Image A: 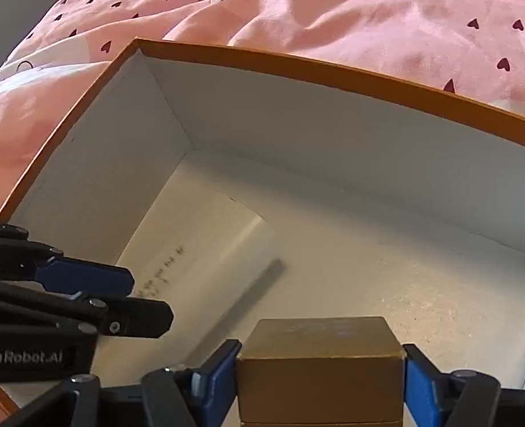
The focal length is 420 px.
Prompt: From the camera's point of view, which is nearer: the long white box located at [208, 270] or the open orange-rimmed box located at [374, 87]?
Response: the open orange-rimmed box

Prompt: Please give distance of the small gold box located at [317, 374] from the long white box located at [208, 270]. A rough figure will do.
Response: around 16 centimeters

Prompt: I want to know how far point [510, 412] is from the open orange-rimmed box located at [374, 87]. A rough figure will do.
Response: around 16 centimeters

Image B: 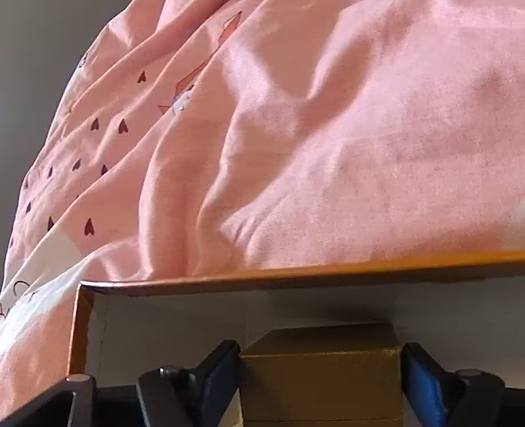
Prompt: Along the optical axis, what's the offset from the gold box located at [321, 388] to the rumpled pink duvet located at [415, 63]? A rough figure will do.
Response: around 8 centimeters

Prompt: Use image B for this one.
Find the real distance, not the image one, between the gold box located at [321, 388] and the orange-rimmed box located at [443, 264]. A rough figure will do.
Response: around 6 centimeters

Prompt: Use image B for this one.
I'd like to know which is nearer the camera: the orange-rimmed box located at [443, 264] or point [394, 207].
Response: the orange-rimmed box located at [443, 264]

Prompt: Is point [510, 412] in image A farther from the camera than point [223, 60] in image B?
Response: nope

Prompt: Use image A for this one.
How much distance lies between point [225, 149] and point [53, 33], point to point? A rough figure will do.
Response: around 31 centimeters

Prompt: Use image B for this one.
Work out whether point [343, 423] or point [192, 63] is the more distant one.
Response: point [192, 63]

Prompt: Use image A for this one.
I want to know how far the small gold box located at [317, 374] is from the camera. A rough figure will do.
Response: around 12 centimeters

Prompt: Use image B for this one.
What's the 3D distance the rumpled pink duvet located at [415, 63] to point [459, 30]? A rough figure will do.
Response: around 3 centimeters

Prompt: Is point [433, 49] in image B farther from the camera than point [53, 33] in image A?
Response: nope

